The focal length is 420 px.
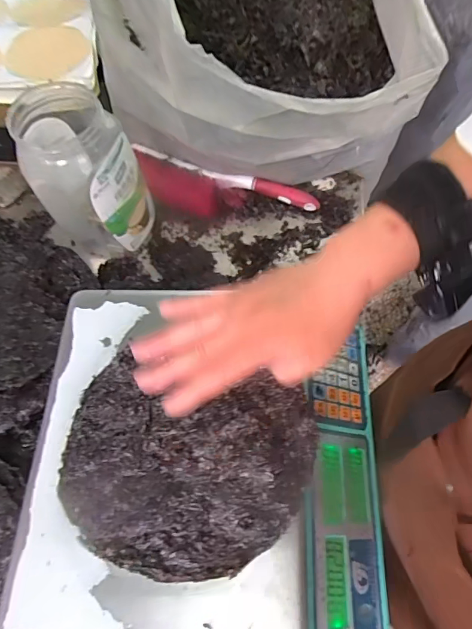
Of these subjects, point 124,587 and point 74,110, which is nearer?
point 124,587

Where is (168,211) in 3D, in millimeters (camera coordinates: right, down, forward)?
(-109, -174, 764)

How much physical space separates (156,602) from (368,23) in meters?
0.915

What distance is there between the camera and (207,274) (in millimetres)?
676

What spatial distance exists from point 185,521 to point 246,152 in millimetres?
549

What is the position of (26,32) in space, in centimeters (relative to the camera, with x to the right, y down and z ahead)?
(-40.7, -55.6, 94.0)

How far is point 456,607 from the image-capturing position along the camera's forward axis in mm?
288

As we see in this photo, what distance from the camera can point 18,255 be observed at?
702mm

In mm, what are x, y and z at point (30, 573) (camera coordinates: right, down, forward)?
(-156, 201, 337)

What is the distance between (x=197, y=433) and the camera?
344 millimetres

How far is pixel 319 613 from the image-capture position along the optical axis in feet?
1.076

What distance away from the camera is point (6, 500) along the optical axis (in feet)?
1.652

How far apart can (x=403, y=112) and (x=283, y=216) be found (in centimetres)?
24.6

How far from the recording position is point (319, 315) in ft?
0.940

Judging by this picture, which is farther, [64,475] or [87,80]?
[87,80]

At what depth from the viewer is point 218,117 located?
616 millimetres

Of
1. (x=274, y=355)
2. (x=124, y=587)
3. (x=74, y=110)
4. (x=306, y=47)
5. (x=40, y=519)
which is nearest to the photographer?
(x=274, y=355)

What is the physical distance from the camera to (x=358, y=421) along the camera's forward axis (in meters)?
0.434

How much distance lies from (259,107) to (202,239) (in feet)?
0.758

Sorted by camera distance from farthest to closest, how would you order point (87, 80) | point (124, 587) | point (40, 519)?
point (87, 80) → point (40, 519) → point (124, 587)

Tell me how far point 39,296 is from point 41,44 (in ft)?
2.016

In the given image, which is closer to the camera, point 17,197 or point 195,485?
point 195,485

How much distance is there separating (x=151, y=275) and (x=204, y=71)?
0.298 metres
